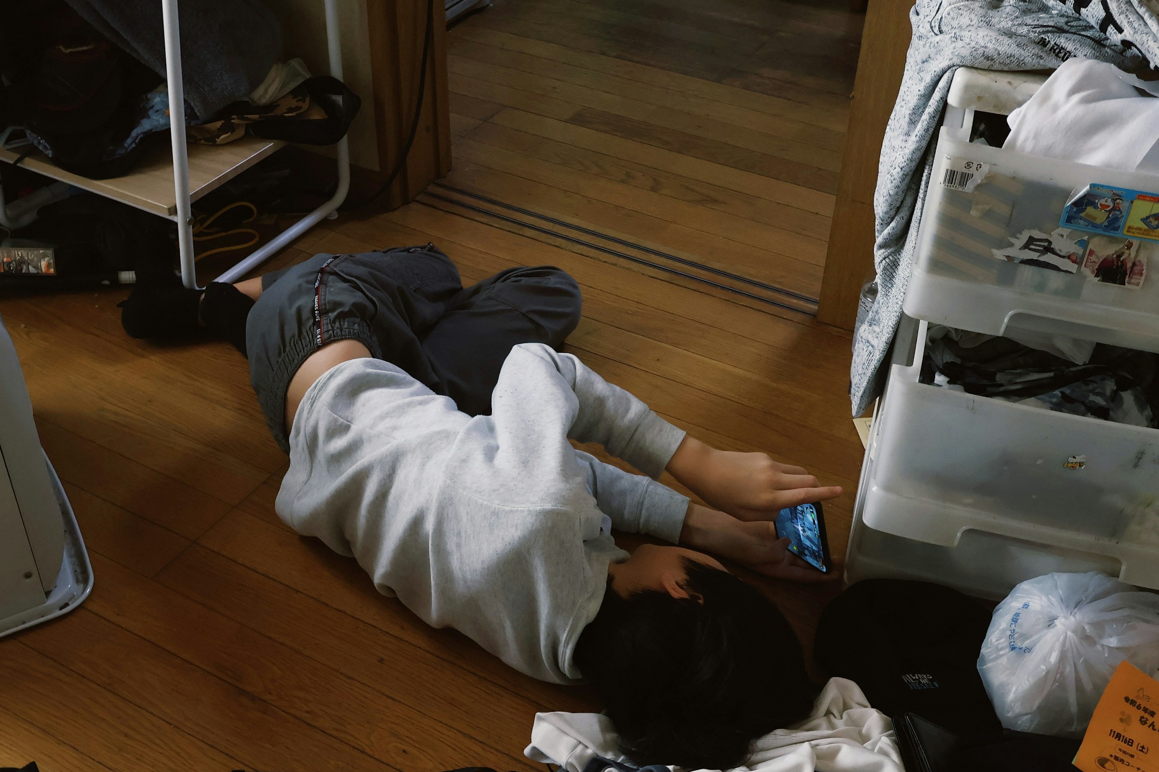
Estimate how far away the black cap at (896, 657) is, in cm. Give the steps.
Edge pixels: (813, 655), (979, 655)
True size ≈ 18.9 cm
Size in the image = 979 − 813 = 166 px
Focal length ≈ 1190 px
Distance from the camera = focal length × true size ÷ size in the image = 1190 × 18.9 ÷ 166 = 135.5 cm
